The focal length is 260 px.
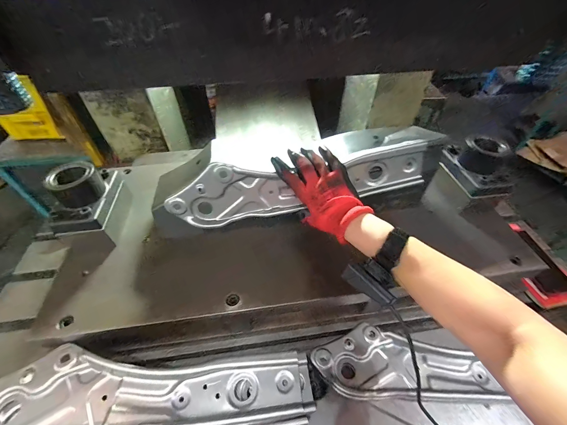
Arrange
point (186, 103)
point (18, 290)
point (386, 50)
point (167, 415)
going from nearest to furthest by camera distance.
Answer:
point (167, 415) → point (18, 290) → point (386, 50) → point (186, 103)

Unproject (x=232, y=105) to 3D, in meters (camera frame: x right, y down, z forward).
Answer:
(-0.222, -0.469, 1.126)

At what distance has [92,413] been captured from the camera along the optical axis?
13.21 inches

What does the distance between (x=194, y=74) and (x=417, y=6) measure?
0.818 m

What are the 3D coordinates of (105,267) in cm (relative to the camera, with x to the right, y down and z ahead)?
(-30.8, 9.6, 44.5)

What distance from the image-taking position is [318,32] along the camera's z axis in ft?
3.082

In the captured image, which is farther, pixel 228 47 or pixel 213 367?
pixel 228 47

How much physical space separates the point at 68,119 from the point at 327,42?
37.87 inches

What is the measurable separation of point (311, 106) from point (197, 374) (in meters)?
1.049

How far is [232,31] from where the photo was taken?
97.2cm

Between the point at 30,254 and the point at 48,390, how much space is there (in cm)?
40.8

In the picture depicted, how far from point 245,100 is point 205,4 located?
346 millimetres

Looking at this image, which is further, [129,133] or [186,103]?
[186,103]

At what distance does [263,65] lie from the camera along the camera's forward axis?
104.8 cm

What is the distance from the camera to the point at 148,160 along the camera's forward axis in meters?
0.760

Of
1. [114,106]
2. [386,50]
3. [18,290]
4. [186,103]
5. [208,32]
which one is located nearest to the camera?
[18,290]

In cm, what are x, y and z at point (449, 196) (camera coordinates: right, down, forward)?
(34.1, -3.3, 52.7)

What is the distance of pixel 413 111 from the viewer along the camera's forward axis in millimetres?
850

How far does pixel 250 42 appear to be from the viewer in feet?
3.263

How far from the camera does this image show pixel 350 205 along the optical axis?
379mm

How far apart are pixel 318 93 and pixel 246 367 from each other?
103.5cm

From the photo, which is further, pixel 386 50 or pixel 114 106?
pixel 386 50

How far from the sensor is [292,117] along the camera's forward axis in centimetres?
112.7
